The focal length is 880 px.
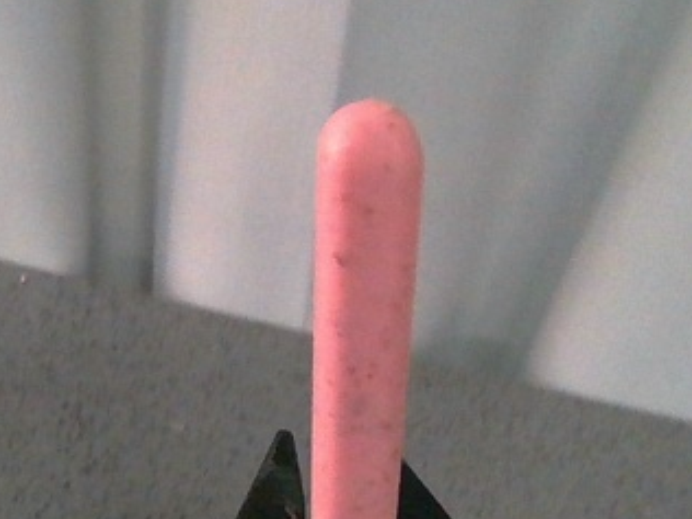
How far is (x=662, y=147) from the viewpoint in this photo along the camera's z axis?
34.6 centimetres

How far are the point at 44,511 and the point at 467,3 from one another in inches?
9.68

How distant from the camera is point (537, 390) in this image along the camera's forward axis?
1.379ft

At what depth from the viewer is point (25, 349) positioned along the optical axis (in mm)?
382

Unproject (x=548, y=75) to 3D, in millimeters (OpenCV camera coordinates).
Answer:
(80, -74, 364)

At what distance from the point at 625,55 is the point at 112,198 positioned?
24.1cm

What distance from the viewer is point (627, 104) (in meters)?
0.362

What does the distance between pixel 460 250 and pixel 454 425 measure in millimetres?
80

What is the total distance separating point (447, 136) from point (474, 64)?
3.3 cm

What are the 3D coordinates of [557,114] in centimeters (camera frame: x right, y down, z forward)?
(8.7, -6.0, 37.8)

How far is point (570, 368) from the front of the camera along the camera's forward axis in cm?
42.7

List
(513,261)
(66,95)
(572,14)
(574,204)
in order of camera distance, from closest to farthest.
(572,14) < (66,95) < (574,204) < (513,261)

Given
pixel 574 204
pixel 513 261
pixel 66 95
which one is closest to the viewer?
pixel 66 95

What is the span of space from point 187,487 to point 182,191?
5.31 inches

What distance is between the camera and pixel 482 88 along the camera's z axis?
34.9cm

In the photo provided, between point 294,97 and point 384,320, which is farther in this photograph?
point 294,97

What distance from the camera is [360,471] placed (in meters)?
0.074

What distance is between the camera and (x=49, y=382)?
14.59 inches

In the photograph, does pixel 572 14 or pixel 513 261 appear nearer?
pixel 572 14

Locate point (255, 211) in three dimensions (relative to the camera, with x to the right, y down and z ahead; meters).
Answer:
(-0.040, -0.021, 0.379)

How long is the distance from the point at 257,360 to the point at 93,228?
4.31 inches

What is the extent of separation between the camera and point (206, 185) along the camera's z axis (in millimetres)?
385
